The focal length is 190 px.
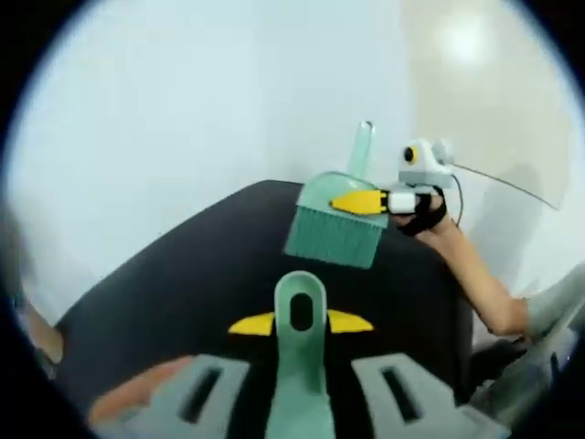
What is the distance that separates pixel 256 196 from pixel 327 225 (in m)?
0.44

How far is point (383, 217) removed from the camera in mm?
207

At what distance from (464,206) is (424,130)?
24.8 centimetres

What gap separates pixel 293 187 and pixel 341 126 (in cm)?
25.4

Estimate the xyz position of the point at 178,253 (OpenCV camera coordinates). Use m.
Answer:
(-0.277, 0.072, 0.368)

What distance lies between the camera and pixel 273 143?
653 millimetres

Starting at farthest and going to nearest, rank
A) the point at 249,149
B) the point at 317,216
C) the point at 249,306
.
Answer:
1. the point at 249,149
2. the point at 249,306
3. the point at 317,216

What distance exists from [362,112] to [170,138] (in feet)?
1.73

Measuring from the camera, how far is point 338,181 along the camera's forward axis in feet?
0.63

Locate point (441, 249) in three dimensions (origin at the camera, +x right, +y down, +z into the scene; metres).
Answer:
(0.221, 0.043, 0.242)

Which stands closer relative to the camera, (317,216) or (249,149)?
(317,216)

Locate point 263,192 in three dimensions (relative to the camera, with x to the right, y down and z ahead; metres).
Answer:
(-0.124, -0.097, 0.622)

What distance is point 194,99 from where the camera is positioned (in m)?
0.40

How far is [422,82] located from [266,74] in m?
0.50

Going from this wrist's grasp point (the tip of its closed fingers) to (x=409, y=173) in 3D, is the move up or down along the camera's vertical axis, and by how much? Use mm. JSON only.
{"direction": "up", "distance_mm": 111}

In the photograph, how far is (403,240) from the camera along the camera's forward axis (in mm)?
369

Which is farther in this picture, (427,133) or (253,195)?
(253,195)

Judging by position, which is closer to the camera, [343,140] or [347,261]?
[347,261]

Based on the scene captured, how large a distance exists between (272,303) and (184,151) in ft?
1.49

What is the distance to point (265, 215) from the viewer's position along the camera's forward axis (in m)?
0.49

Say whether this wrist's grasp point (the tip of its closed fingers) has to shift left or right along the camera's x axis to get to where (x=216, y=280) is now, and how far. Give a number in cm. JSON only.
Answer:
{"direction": "left", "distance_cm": 14.7}

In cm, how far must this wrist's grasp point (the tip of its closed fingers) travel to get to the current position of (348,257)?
10.6

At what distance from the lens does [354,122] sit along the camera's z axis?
0.49 m

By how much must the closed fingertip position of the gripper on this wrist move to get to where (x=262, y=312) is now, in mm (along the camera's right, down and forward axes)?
(-53, 79, 128)

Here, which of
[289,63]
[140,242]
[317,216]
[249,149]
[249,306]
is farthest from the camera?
[249,149]

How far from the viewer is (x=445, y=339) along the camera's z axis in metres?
0.17

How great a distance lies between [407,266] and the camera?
1.000 feet
